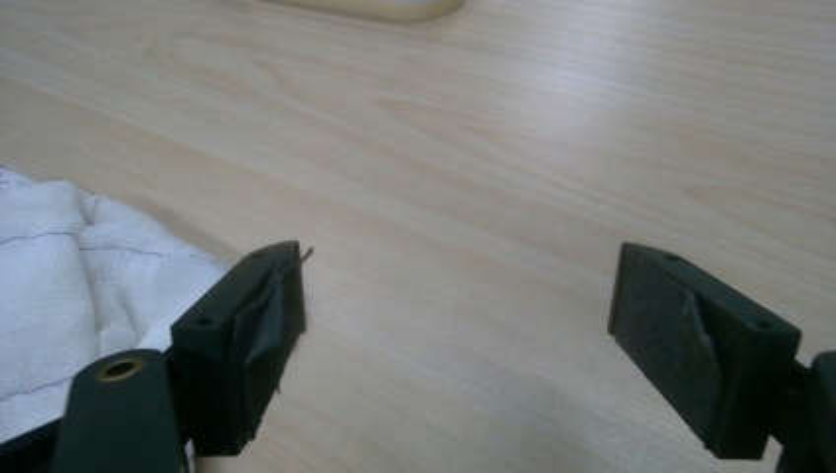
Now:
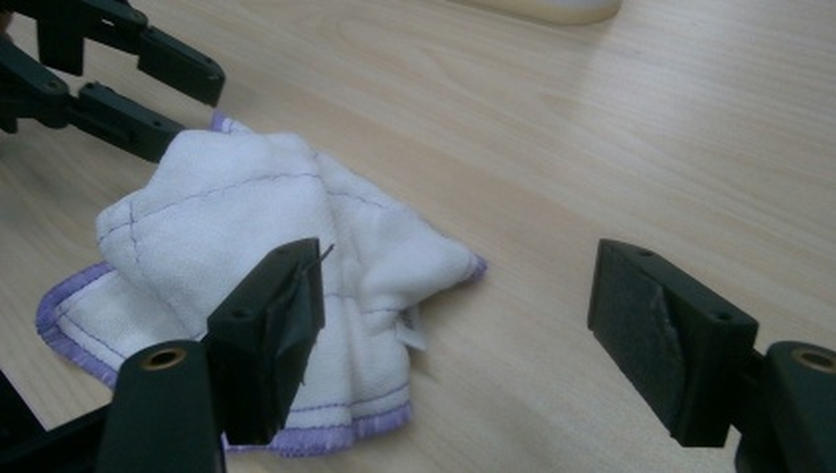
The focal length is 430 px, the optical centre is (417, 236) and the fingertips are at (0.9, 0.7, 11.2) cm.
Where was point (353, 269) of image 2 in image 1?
[123, 336]
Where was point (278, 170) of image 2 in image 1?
[9, 233]
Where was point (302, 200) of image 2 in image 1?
[37, 266]
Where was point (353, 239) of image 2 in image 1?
[123, 300]
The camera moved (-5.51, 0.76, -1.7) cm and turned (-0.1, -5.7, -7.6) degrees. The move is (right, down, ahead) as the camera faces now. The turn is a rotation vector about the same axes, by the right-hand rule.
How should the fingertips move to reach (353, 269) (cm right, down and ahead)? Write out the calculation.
Same point in image 1: (123, 336)
Lens distortion: small
Without the rotation = (123, 336) rotated by (0.1, 5.7, 7.6) degrees = (172, 295)
Disparity in x = 172 - 353 = -181 px
Pixels from centre = 172 - 417 = -245 px
Depth = (focal length · move right - pixels from centre · move ahead) / disparity = (430 · (-5.51) - (-245) · (-1.7)) / (-181) = (-2369.3 - 416.5) / (-181) = -2785.8 / (-181) = 15.4 cm
Right of the camera = (x - centre x) · depth / focal length = (353 - 417) · 15.4 / 430 = -2.3 cm
Down from the camera = (y - centre y) · depth / focal length = (269 - 236) · 15.4 / 430 = 1.2 cm
From the fingertips = (right, down, depth) - fingertips = (-2.3, 1.2, 15.4) - (0.9, 0.7, 11.2) = (-3.2, 0.5, 4.2) cm
Would the fingertips close on that exact spot? no
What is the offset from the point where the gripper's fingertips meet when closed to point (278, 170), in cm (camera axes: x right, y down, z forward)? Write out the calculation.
Same point in image 1: (9, 233)
Lens distortion: small
Without the rotation = (9, 233) rotated by (0.1, 5.7, 7.6) degrees = (87, 186)
Disparity in x = 87 - 278 = -191 px
Pixels from centre = 87 - 417 = -330 px
Depth = (focal length · move right - pixels from centre · move ahead) / disparity = (430 · (-5.51) - (-330) · (-1.7)) / (-191) = (-2369.3 - 561) / (-191) = -2930.3 / (-191) = 15.3 cm
Right of the camera = (x - centre x) · depth / focal length = (278 - 417) · 15.3 / 430 = -4.9 cm
Down from the camera = (y - centre y) · depth / focal length = (170 - 236) · 15.3 / 430 = -2.3 cm
From the fingertips = (right, down, depth) - fingertips = (-4.9, -2.3, 15.3) - (0.9, 0.7, 11.2) = (-5.8, -3.0, 4.1) cm
Would the fingertips close on that exact spot? no
